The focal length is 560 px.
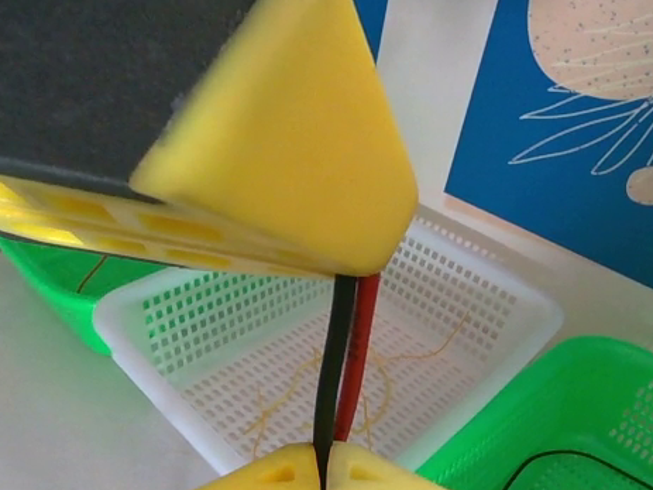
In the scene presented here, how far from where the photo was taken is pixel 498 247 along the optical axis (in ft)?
2.017

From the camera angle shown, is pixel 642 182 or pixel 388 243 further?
pixel 642 182

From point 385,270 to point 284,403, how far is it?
0.208 m

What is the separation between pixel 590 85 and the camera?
1.651 ft

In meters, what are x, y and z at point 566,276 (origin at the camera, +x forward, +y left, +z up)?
(0.572, -0.247, -0.032)

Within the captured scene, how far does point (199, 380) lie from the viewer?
1.649 ft

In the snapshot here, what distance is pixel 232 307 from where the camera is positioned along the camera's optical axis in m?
0.528

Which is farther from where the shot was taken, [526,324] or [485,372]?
[485,372]

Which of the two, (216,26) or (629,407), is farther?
(629,407)

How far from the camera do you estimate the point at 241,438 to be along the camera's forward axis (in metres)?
0.456

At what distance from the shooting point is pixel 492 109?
57.1 centimetres

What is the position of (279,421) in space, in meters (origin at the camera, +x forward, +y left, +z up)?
(0.476, 0.041, -0.154)

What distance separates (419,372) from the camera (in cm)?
55.1

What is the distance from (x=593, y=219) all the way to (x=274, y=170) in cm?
54.4

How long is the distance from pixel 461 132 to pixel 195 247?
0.566 m

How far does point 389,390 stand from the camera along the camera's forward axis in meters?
0.525

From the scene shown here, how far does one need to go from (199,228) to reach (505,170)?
0.561m

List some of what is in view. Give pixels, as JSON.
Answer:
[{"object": "red strand", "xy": [354, 362]}, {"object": "yellow-tan wire", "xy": [265, 413]}, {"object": "black strand", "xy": [330, 376]}]
